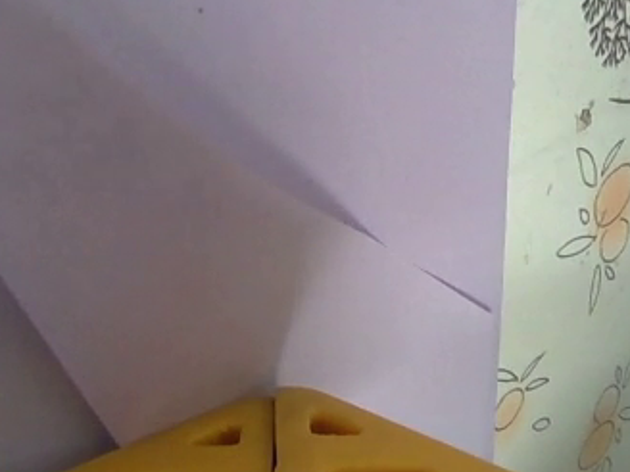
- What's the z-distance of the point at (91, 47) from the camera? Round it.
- 0.06 meters
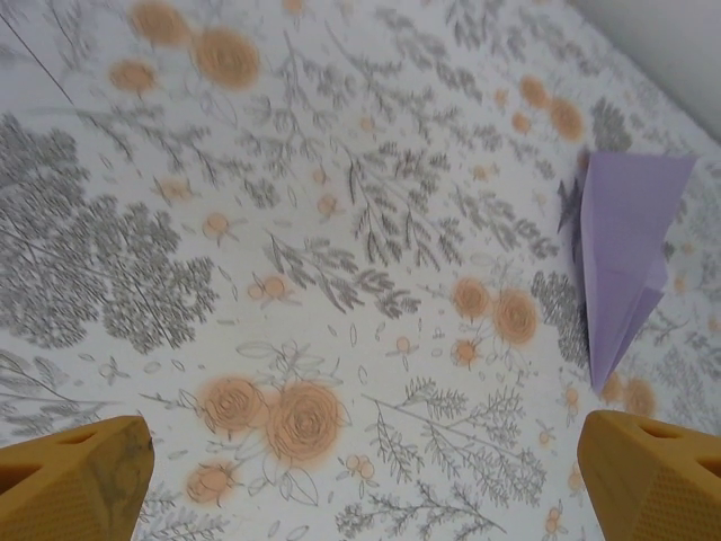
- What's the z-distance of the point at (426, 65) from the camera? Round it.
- 0.33 meters
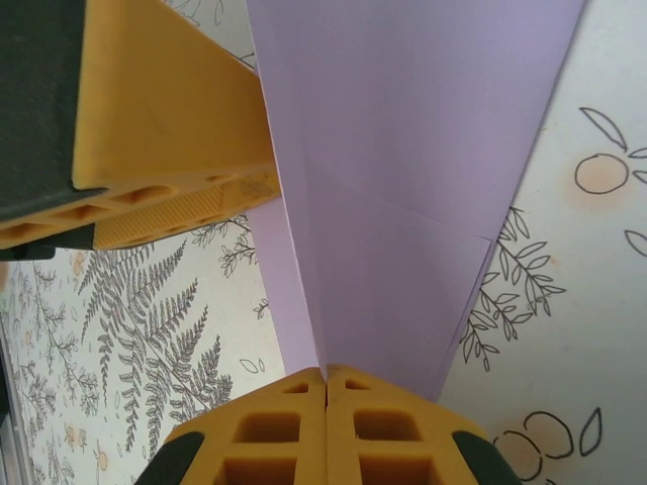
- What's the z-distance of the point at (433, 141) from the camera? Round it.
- 0.10 meters
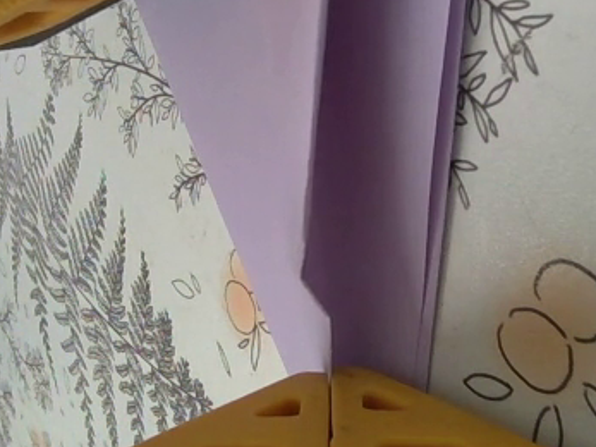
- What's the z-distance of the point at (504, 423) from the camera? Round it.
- 0.08 meters
